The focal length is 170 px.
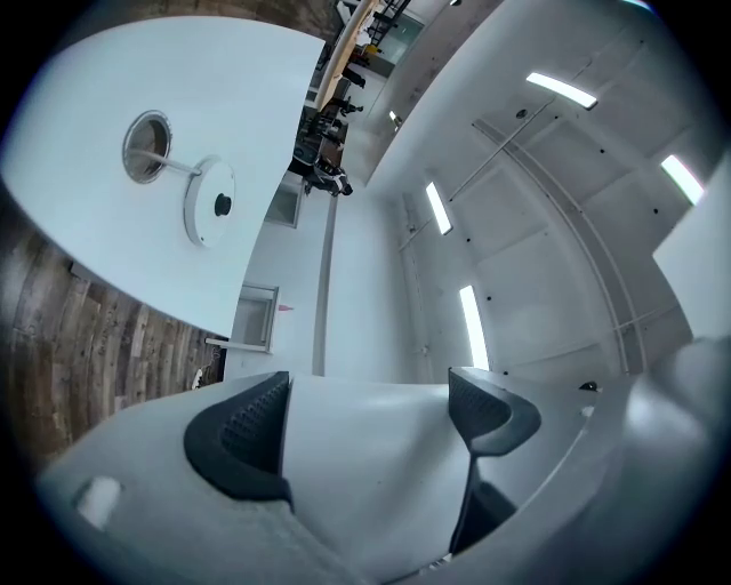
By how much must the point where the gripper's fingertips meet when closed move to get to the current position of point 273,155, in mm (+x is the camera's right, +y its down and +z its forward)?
(-300, -466, 311)

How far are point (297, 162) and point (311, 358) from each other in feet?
9.04

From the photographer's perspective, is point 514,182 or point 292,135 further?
point 514,182

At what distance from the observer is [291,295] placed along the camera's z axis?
8.022 ft

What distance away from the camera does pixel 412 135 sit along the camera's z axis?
271.2 cm

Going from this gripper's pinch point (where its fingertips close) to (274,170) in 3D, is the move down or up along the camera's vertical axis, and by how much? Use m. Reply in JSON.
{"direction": "up", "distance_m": 0.470}

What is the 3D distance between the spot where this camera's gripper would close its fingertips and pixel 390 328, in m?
2.80

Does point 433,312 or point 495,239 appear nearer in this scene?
point 495,239

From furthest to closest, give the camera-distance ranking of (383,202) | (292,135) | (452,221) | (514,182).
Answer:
1. (383,202)
2. (452,221)
3. (514,182)
4. (292,135)

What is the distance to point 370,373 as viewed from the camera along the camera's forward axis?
2389mm

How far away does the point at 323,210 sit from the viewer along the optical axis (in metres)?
3.36

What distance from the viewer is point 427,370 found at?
2442 millimetres

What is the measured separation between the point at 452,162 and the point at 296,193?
3.36m

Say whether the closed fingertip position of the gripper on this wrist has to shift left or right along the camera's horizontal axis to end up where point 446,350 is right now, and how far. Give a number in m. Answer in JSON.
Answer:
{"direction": "right", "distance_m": 1.205}

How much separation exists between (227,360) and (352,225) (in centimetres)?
313.2

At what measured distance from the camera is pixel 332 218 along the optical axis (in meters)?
3.37

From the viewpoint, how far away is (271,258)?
2532mm

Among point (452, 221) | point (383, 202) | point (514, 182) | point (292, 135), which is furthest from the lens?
point (383, 202)

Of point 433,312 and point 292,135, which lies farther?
point 433,312

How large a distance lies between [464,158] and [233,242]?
13.160 ft

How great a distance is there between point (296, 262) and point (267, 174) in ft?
7.88

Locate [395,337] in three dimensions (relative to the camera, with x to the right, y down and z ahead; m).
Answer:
(0.476, 0.833, 2.790)

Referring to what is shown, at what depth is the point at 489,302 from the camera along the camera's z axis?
2045 mm

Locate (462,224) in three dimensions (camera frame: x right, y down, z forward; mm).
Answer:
(1618, -1084, 2631)

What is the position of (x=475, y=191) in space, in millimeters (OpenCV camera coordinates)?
(1850, -1650, 2430)

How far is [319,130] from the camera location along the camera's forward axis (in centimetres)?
317.1

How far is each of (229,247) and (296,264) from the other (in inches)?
99.85
